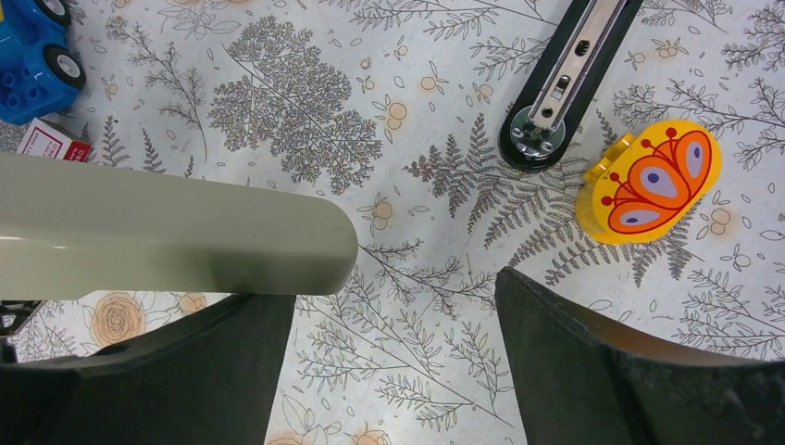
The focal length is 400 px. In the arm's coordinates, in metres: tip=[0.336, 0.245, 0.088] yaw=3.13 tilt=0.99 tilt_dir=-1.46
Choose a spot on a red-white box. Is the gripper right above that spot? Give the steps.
Red-white box: at (52, 141)
Spot straight below the gripper: (421, 273)
Gap right in the picture ≈ -0.241 m
Gap up in the picture ≈ 0.086 m
Picture right, in the arm's axes = (cos(yaw), sin(yaw)) = (cos(3.13), sin(3.13)) = (-1.000, 0.012)
Picture up, in the arm's axes = (-sin(yaw), cos(yaw)) = (-0.012, -1.000)
Move = gap right × picture right + gap up × picture up = -0.241 × (-1.000, 0.012) + 0.086 × (-0.012, -1.000) = (0.240, -0.089) m
New position = tip + move = (0.336, 0.245) + (0.240, -0.089) = (0.576, 0.156) m
Distance to move = √(0.240² + (-0.089)²) = 0.256 m
Lined up (within 0.02 m)? 0.256 ≥ 0.02, so no
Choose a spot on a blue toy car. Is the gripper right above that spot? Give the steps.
Blue toy car: at (33, 55)
Spot straight below the gripper: (421, 273)
Gap right in the picture ≈ -0.241 m
Gap up in the picture ≈ 0.137 m
Picture right, in the arm's axes = (cos(yaw), sin(yaw)) = (cos(3.13), sin(3.13)) = (-1.000, 0.012)
Picture up, in the arm's axes = (-sin(yaw), cos(yaw)) = (-0.012, -1.000)
Move = gap right × picture right + gap up × picture up = -0.241 × (-1.000, 0.012) + 0.137 × (-0.012, -1.000) = (0.239, -0.140) m
New position = tip + move = (0.336, 0.245) + (0.239, -0.140) = (0.575, 0.105) m
Distance to move = √(0.239² + (-0.140)²) = 0.277 m
Lined up (within 0.02 m)? 0.277 ≥ 0.02, so no
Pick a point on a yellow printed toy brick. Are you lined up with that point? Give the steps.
Yellow printed toy brick: at (649, 181)
Spot straight below the gripper: (421, 273)
Gap right in the picture ≈ 0.111 m
Gap up in the picture ≈ 0.042 m
Picture right, in the arm's axes = (cos(yaw), sin(yaw)) = (cos(3.13), sin(3.13)) = (-1.000, 0.012)
Picture up, in the arm's axes = (-sin(yaw), cos(yaw)) = (-0.012, -1.000)
Move = gap right × picture right + gap up × picture up = 0.111 × (-1.000, 0.012) + 0.042 × (-0.012, -1.000) = (-0.112, -0.041) m
New position = tip + move = (0.336, 0.245) + (-0.112, -0.041) = (0.224, 0.204) m
Distance to move = √((-0.112)² + (-0.041)²) = 0.119 m
Lined up (within 0.02 m)? 0.119 ≥ 0.02, so no
